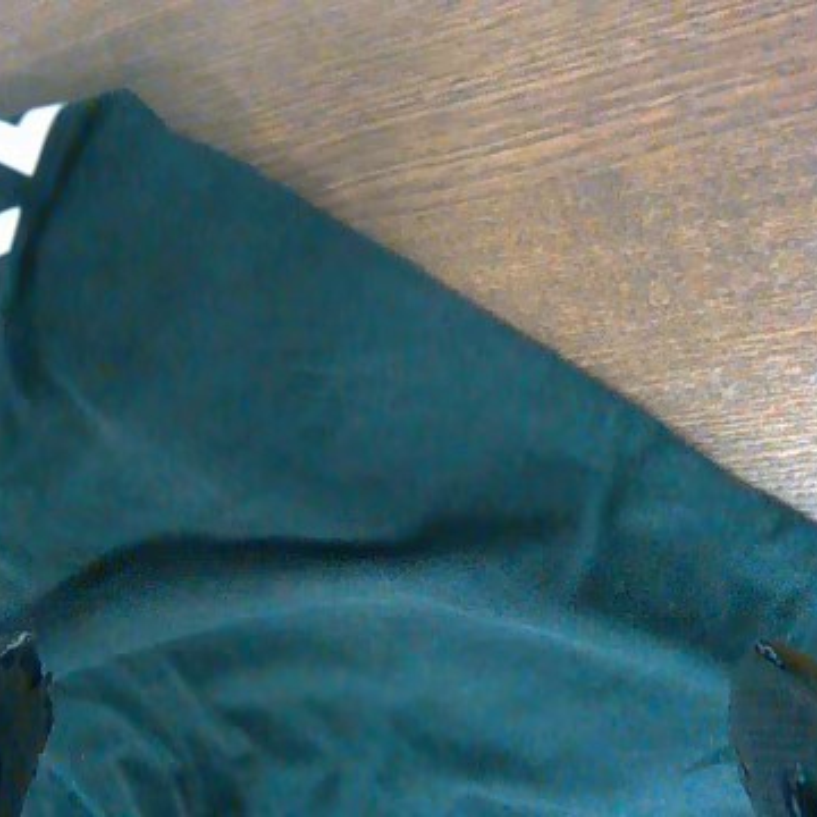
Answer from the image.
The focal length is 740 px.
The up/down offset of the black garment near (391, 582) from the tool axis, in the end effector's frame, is 0.10 m down.
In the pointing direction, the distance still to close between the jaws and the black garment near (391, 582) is 0.14 m.
